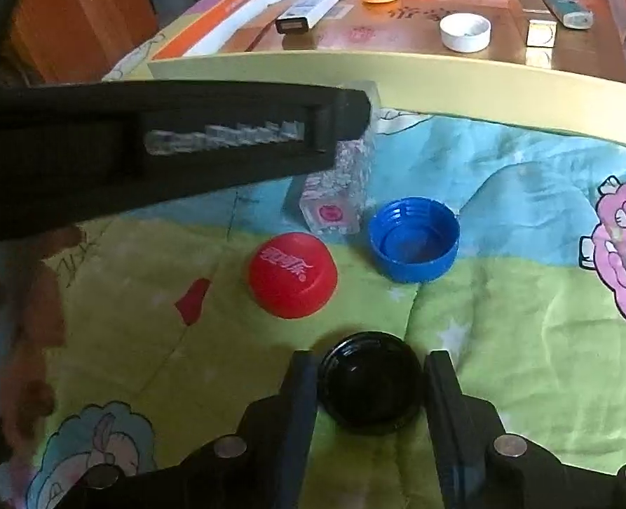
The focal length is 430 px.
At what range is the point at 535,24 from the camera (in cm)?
20.2

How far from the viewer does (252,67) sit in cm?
21.8

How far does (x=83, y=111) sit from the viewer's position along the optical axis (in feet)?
0.166

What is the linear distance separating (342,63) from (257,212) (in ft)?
0.269

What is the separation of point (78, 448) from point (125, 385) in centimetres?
3.3

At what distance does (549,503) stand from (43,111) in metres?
0.097

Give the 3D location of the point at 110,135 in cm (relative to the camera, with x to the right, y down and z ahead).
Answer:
(-2.9, -1.7, 5.5)

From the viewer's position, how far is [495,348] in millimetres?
121

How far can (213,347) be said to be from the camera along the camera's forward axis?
15.0 cm

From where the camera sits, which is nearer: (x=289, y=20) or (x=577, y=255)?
(x=577, y=255)

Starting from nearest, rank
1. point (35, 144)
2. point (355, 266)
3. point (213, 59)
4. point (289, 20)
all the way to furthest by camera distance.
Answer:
point (35, 144) < point (355, 266) < point (213, 59) < point (289, 20)

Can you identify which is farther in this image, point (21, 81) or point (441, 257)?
point (21, 81)

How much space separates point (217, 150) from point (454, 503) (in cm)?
7.6

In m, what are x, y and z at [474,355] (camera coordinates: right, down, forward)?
(0.048, 0.031, 0.122)

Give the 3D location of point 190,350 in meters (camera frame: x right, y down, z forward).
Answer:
(-0.045, 0.035, 0.151)

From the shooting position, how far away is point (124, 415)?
141 mm

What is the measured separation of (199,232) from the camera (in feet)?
0.613

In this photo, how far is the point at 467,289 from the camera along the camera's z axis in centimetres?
13.6

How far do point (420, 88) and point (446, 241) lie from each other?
0.086 m

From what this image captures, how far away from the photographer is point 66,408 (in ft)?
0.488

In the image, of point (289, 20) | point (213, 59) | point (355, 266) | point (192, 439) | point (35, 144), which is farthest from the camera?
point (289, 20)

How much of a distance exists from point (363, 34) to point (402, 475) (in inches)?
10.04

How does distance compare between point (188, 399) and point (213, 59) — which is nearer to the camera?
point (188, 399)
